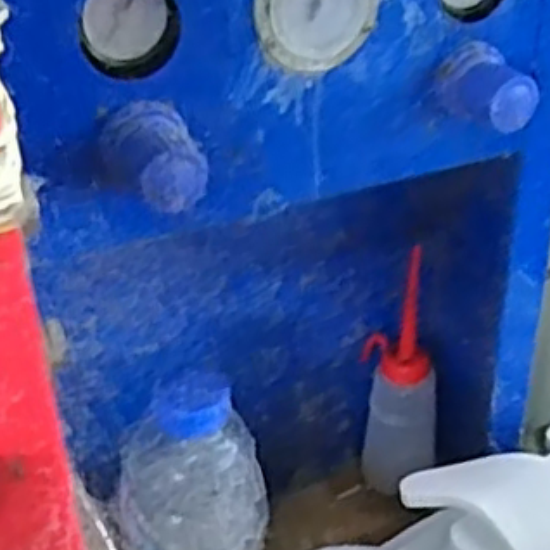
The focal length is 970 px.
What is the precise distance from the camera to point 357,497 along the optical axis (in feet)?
2.299

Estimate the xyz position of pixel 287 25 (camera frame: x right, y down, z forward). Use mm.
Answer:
(5, -104, 401)

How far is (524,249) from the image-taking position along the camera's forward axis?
0.539m

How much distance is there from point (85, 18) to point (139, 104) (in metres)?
0.039

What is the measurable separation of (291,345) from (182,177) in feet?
0.906

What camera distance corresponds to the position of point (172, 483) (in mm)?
533

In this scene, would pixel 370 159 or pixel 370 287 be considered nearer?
pixel 370 159

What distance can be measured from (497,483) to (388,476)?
174 millimetres

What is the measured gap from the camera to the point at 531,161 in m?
0.510

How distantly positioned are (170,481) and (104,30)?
256mm

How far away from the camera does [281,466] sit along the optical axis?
66.8 centimetres

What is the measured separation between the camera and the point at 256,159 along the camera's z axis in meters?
0.429

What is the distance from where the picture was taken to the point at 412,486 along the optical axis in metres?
0.539

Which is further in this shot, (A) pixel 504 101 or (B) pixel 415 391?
(B) pixel 415 391

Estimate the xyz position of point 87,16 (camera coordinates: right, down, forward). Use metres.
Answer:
(-0.074, -0.102, 0.382)

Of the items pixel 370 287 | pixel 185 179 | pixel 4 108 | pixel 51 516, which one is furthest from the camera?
pixel 370 287

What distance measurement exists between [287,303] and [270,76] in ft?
0.758

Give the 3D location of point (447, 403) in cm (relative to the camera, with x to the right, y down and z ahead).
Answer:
(12.2, 9.1, 68.3)

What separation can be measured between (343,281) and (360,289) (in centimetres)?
1.7

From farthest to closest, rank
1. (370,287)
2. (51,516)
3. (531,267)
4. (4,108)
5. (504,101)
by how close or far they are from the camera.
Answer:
1. (370,287)
2. (531,267)
3. (504,101)
4. (51,516)
5. (4,108)

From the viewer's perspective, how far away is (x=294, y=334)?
63.0 cm

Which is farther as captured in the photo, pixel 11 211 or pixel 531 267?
pixel 531 267

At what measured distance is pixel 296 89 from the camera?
42.3cm
